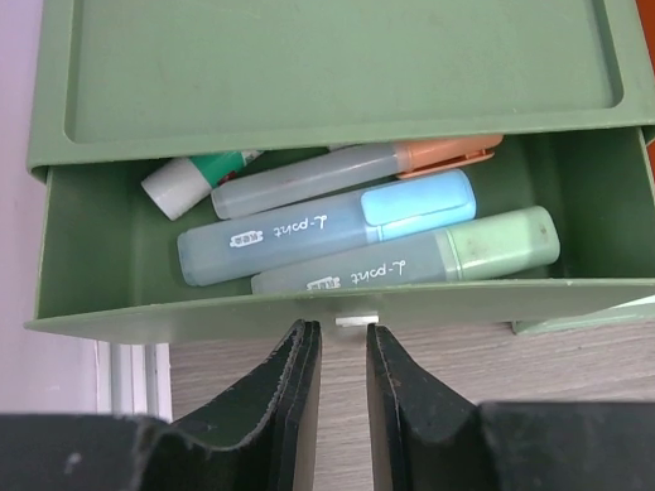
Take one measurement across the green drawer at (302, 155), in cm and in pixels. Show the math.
Actual size ~ 17.9 cm
Opposite edges: (29, 155), (645, 155)
Size in the image = 645 - 29 = 616 px
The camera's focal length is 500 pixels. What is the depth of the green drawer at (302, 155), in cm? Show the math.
Depth = focal length * actual size / size in the image = 500 * 17.9 / 616 = 14.5 cm
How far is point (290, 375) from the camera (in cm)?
9.9
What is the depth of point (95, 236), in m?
0.174
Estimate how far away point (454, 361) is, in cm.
34.2
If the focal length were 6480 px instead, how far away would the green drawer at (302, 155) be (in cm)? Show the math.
Depth = focal length * actual size / size in the image = 6480 * 17.9 / 616 = 188.3 cm
